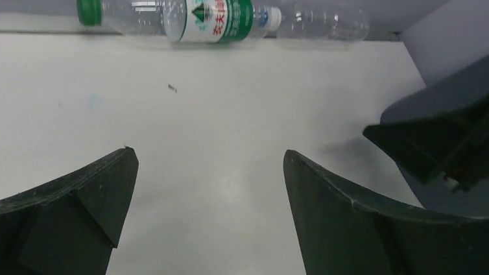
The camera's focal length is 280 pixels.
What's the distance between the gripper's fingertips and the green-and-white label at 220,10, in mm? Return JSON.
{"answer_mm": 219}
